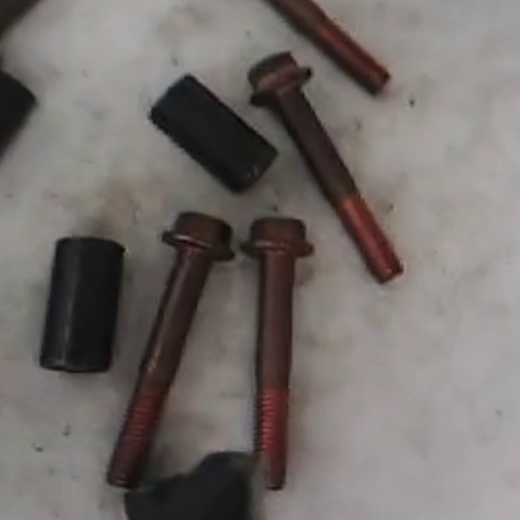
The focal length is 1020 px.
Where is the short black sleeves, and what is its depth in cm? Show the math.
Position in the image: (83, 305)
Endpoints: (74, 371), (91, 238)
Size in pixels = √((91 - 74)² + (371 - 238)²) = 134 px
Physical size ≈ 3.5 cm
Distance from the camera = focal length × physical size / size in pixels = 1020 × 3.5 / 134 = 26.6 cm
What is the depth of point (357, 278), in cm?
30.1
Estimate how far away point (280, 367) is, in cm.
27.9
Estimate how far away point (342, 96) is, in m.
0.316
